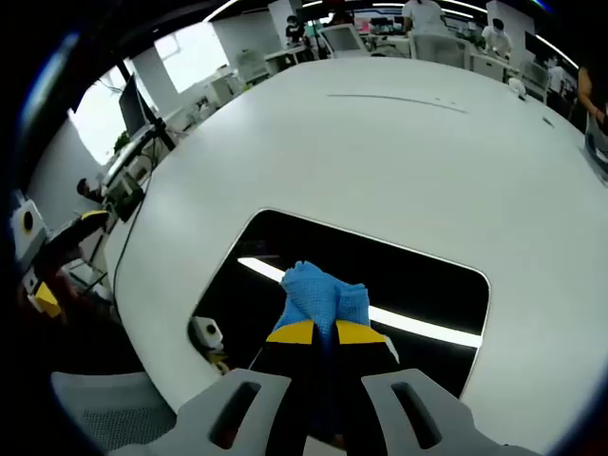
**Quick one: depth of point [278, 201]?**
213 mm

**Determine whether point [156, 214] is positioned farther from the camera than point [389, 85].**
no

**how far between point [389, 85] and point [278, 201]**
414 mm

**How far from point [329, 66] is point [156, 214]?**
806 mm

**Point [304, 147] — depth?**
261 mm

